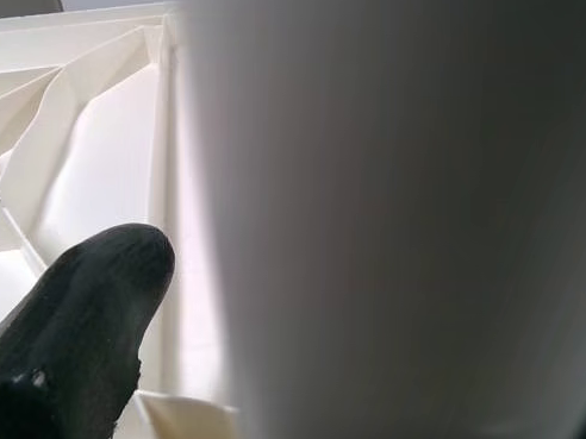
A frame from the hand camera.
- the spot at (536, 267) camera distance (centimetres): 10.0
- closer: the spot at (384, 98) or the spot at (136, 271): spot at (136, 271)
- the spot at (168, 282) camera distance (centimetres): 10.2
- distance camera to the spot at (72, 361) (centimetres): 6.3
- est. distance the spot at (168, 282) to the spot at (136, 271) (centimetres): 2.7
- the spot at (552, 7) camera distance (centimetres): 8.6
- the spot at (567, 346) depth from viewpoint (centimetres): 9.1
